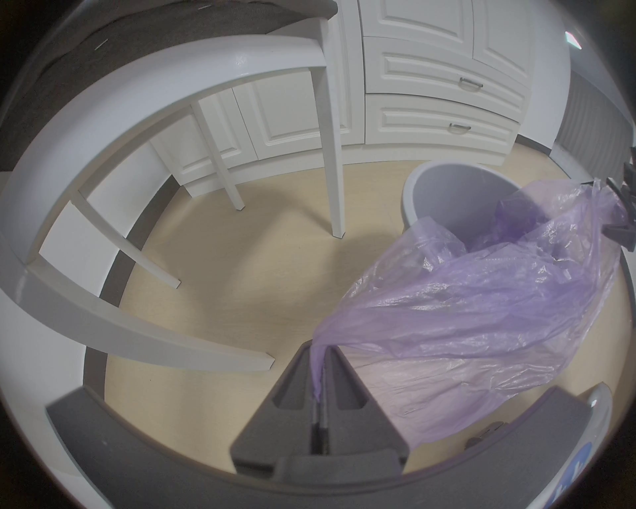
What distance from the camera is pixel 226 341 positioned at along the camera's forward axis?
0.321 m

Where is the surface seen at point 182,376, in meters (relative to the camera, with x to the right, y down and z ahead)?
(-0.311, 0.280, 0.277)

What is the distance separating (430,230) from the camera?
116 mm

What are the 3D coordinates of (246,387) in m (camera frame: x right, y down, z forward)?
(-0.137, 0.254, 0.265)

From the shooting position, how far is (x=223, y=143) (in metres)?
0.506

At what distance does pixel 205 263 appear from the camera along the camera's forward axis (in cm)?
45.0

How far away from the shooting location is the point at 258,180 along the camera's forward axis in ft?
2.150

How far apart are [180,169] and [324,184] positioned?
0.608 metres

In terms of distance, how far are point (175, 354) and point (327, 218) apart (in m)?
0.441

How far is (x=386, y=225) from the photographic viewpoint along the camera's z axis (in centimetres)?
43.5

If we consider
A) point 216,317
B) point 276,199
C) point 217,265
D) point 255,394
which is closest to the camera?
point 255,394

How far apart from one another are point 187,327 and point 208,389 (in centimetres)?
16.1

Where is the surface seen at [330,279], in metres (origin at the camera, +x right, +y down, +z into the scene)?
(0.029, 0.053, 0.370)

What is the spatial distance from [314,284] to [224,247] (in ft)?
0.990

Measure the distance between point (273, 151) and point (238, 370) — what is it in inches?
25.72

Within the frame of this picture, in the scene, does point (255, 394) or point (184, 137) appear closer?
point (255, 394)

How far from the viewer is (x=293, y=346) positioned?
0.994 feet

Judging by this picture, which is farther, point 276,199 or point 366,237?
point 276,199

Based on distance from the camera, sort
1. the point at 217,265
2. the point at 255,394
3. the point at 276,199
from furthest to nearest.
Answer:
the point at 276,199 > the point at 217,265 > the point at 255,394

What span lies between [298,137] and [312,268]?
0.466 m

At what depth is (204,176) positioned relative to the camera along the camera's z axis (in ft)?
1.977

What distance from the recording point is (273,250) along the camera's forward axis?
1.442 ft

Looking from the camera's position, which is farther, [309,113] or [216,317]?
[309,113]
